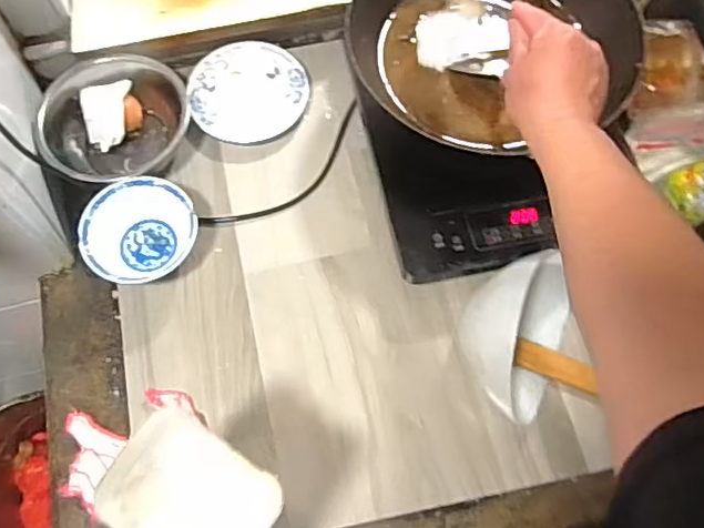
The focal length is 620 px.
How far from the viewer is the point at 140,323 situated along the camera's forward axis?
2.263 feet

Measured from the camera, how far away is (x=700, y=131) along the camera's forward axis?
30.27 inches

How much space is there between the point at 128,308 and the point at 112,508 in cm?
28.6

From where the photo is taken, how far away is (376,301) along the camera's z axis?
0.71 metres

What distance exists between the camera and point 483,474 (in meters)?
0.64

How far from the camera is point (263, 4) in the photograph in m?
0.77

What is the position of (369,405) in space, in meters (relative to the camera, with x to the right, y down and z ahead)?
(0.019, 0.150, 0.665)

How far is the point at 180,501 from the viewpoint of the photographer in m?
0.46

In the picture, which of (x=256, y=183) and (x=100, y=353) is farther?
(x=256, y=183)

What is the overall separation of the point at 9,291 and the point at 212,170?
1.621ft

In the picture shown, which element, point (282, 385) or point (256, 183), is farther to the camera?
point (256, 183)

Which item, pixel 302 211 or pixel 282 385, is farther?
pixel 302 211

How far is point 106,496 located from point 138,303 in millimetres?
280

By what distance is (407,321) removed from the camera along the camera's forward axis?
707mm

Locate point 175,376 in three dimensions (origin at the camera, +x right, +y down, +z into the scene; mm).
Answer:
(-192, 123, 671)

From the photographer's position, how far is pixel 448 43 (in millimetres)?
696

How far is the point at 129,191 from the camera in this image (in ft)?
2.27

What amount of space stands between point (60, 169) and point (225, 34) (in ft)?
0.86

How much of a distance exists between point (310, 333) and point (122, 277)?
0.697 feet

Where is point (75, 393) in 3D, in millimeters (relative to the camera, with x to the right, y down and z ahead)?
(-302, 141, 669)

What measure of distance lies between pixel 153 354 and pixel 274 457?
175 mm
